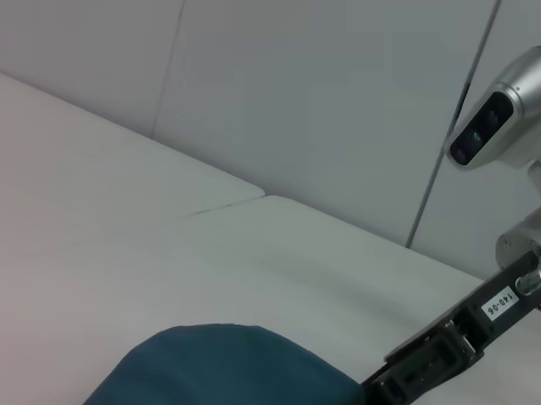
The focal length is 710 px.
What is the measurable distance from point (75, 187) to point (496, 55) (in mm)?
469

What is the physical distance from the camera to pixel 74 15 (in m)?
1.002

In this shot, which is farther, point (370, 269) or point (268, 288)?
point (370, 269)

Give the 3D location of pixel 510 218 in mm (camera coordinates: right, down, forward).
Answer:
(272, 18, 799)

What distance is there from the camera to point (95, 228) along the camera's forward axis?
61.9 centimetres

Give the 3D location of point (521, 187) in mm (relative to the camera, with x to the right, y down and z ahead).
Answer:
(282, -16, 789)

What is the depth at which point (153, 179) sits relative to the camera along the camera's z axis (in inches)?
31.49

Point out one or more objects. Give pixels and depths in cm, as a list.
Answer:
- pale wall (321, 61): 86.5 cm

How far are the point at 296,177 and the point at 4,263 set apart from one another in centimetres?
45.5

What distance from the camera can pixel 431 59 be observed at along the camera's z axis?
0.810 metres

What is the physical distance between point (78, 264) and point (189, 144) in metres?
0.437

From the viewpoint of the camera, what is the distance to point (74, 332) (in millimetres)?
449

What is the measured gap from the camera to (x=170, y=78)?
0.956 m

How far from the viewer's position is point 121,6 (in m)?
0.969

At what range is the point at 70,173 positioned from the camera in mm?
735

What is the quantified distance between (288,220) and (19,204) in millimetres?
300

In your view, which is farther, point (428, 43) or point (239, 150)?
point (239, 150)

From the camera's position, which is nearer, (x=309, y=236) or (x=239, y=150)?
(x=309, y=236)
